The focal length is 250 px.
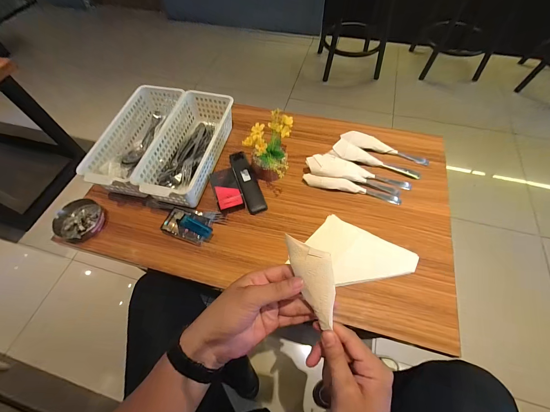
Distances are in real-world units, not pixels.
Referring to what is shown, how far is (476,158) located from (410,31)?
0.905 m

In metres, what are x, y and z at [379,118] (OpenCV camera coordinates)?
(0.662, -0.559, 1.596)

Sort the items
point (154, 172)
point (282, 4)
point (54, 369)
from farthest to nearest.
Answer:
point (282, 4)
point (54, 369)
point (154, 172)

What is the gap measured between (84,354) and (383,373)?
124.3 centimetres

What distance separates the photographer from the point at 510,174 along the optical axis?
1.230 meters

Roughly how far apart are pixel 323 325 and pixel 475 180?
4.113 ft

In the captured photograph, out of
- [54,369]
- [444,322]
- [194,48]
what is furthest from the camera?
[194,48]

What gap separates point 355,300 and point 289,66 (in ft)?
5.971

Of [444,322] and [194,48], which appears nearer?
[444,322]

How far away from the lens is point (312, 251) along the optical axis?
0.286m

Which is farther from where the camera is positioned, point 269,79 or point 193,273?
point 269,79

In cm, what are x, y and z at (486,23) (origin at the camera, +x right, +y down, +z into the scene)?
(119.2, -102.6, 141.5)

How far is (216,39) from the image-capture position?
204.4 cm

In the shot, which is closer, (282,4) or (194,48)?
(282,4)

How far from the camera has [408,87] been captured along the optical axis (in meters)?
1.468

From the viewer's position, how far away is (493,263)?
107.7 cm

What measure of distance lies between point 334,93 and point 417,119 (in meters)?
0.521

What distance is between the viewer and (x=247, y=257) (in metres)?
0.509

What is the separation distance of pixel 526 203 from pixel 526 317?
1.430 ft

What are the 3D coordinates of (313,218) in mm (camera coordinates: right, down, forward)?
(82, 27, 537)

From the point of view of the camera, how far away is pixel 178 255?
49.7cm

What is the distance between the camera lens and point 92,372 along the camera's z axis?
3.373ft

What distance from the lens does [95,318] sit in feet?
3.489
